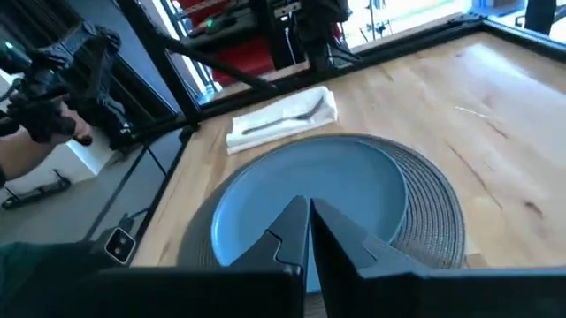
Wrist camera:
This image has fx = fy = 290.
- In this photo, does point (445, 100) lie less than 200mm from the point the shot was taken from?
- no
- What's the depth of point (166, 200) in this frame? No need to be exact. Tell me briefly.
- Roughly 531mm.
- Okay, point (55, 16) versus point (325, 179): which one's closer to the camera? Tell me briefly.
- It's point (325, 179).
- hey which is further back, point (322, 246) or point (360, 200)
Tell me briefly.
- Point (360, 200) is the farther one.
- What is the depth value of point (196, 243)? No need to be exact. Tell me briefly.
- Maybe 398mm.
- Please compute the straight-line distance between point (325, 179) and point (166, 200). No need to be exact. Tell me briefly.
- Around 303mm, point to point.
